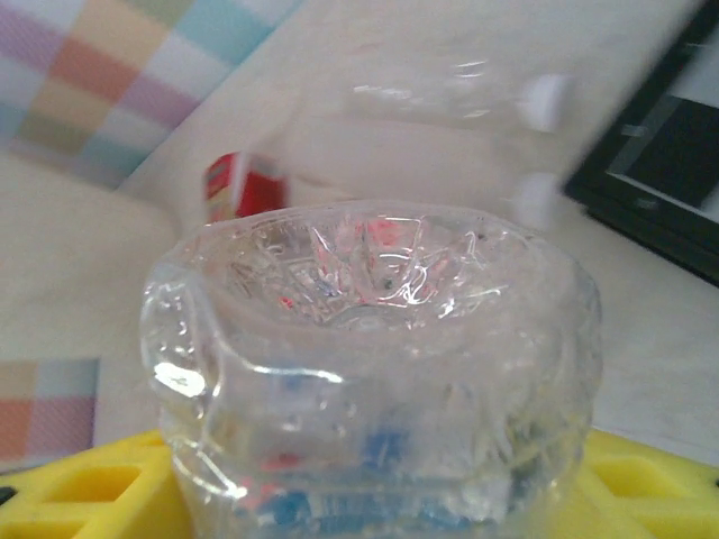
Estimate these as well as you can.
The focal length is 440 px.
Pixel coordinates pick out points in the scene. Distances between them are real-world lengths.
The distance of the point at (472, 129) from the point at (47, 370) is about 0.761 meters.
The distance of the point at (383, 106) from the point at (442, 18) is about 0.102 meters.
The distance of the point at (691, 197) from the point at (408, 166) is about 0.146 meters.
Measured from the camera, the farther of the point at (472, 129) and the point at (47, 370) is the point at (47, 370).
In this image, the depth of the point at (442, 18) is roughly 0.348 meters.
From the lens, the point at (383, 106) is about 0.315 meters away.
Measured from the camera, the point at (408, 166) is 0.275 meters away.
